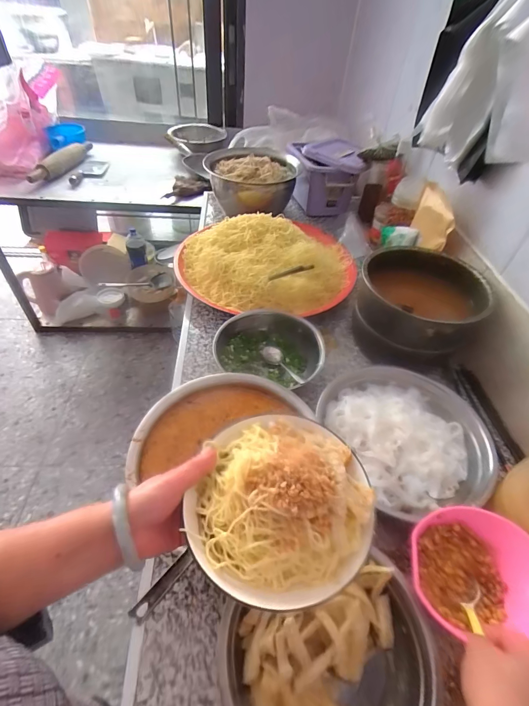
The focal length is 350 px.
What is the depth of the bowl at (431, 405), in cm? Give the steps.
Opposite edges: (374, 366), (470, 505)
Real size ≈ 27.1 cm
Size in the image = √((470 - 374)² + (505 - 366)²) = 169 px
Depth = focal length · real size / size in the image = 350 · 27.1 / 169 = 56.1 cm
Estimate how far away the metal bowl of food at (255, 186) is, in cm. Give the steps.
Opposite edges: (203, 167), (296, 168)
Real size ≈ 29.0 cm
Size in the image = √((296 - 203)² + (168 - 167)²) = 93 px
Depth = focal length · real size / size in the image = 350 · 29.0 / 93 = 109.1 cm
